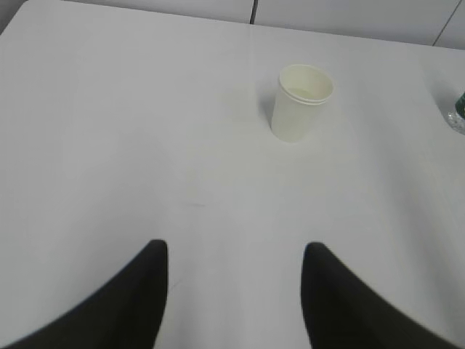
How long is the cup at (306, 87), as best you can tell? 9.8 centimeters or so.
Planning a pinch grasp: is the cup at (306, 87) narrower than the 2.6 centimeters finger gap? no
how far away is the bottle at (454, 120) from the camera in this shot Estimated at 56.1 centimeters.
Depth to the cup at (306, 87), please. Close to 46.4 centimeters.
